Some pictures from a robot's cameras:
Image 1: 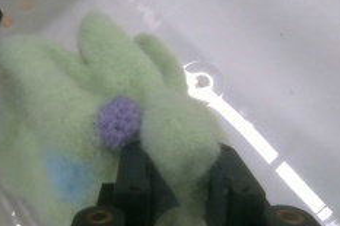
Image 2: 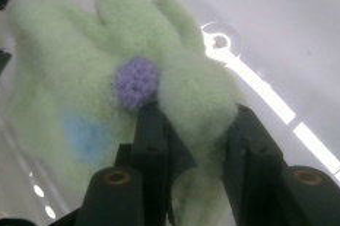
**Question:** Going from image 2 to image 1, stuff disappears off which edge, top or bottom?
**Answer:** Bottom

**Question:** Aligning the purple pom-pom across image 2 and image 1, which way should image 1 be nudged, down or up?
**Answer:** Up

